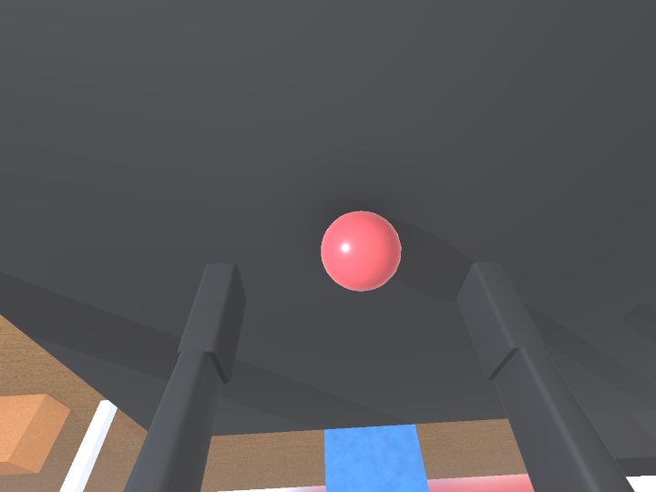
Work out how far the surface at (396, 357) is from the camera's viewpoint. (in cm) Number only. 30.3
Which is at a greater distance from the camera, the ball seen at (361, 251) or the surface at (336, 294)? surface at (336, 294)
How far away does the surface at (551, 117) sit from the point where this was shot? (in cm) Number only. 15.3
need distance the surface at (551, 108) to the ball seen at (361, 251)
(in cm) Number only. 10.8
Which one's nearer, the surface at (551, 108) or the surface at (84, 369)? surface at (551, 108)
